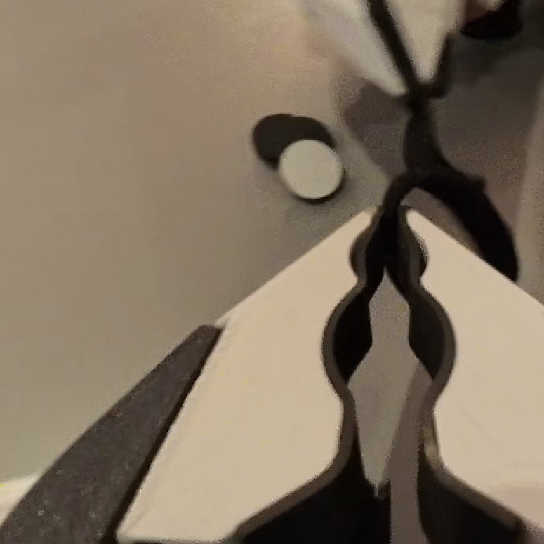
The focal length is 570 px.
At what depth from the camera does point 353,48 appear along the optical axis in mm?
150

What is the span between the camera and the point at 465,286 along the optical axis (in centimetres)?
9.9

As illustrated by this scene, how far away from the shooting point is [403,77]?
136mm

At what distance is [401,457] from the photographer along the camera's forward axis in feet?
0.62

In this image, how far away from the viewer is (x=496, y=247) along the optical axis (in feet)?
0.71

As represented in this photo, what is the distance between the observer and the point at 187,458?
7.7 centimetres

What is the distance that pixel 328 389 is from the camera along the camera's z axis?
82 millimetres

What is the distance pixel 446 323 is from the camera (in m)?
0.09
